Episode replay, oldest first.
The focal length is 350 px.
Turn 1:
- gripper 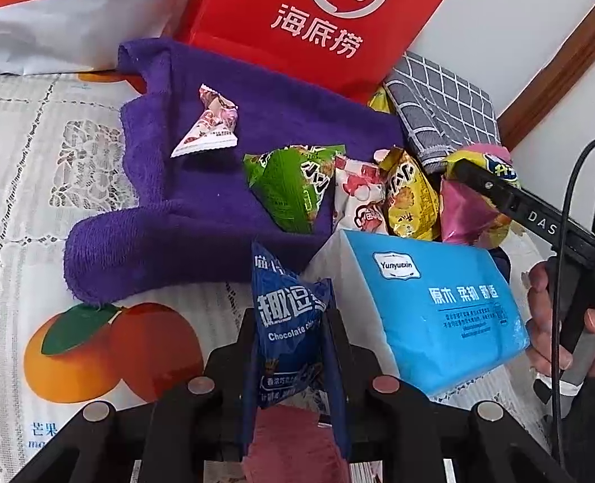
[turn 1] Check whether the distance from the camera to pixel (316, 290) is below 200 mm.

yes

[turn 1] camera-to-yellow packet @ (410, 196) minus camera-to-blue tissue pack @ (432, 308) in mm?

102 mm

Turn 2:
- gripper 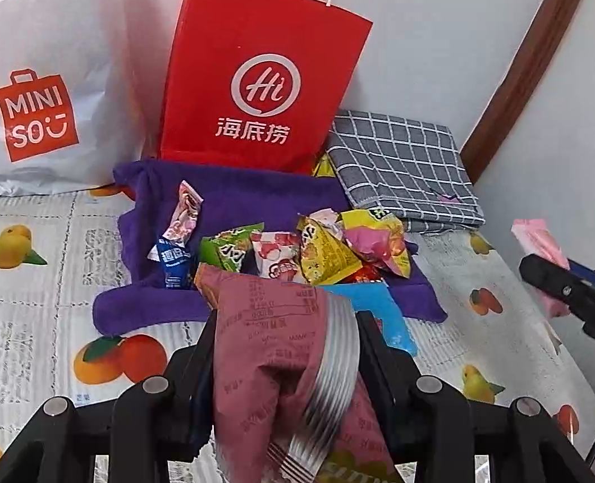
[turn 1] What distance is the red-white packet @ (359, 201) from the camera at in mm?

231 mm

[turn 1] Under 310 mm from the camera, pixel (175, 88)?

yes

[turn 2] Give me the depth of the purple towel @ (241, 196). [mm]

454 mm

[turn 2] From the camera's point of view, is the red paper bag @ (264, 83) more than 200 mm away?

yes

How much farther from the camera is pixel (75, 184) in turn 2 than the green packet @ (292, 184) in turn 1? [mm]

169 mm

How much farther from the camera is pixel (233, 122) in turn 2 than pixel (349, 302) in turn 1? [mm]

254 mm

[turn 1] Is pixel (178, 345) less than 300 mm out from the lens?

yes

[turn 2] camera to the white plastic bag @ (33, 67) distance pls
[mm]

225 mm

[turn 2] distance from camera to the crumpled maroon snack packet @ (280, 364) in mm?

79 mm

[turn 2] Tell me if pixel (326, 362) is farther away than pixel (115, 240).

no

